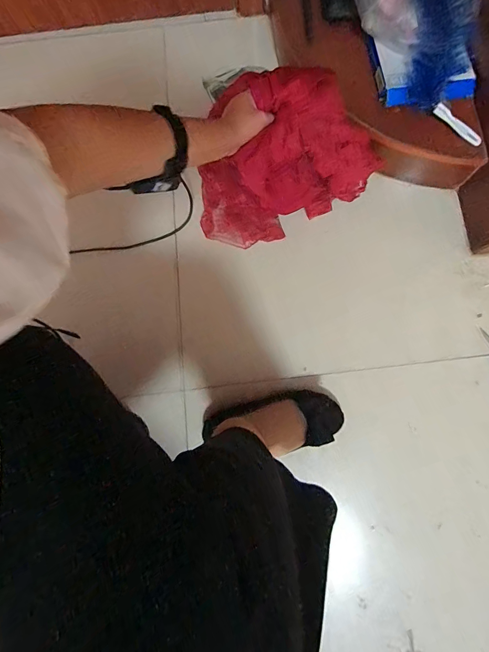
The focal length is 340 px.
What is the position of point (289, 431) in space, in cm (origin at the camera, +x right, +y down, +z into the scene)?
(7.7, 16.4, 58.1)

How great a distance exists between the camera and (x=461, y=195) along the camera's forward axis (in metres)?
0.618

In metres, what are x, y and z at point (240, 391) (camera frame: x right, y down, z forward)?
(-0.002, 0.110, 0.647)

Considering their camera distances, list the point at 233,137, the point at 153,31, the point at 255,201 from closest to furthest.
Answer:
1. the point at 233,137
2. the point at 255,201
3. the point at 153,31

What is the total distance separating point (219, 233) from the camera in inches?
25.74

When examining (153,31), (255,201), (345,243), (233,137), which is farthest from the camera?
(153,31)

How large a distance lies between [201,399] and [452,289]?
514mm

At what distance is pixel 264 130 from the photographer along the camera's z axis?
47.6 cm

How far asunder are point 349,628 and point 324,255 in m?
0.624

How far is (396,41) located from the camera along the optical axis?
0.496 m

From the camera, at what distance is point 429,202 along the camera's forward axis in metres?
0.632

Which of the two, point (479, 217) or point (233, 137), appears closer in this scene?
point (233, 137)

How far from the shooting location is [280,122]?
0.472m

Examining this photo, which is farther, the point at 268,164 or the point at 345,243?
the point at 345,243

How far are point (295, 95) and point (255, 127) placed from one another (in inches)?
3.38

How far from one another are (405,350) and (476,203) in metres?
0.319

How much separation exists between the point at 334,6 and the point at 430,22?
0.605 feet

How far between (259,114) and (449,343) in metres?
0.518

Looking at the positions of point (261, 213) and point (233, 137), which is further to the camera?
point (261, 213)

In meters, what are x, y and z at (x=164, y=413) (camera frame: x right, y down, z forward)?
(-0.138, 0.146, 0.653)

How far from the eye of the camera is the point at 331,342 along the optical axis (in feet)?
2.095

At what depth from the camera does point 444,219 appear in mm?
628

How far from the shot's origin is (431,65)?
0.482 metres
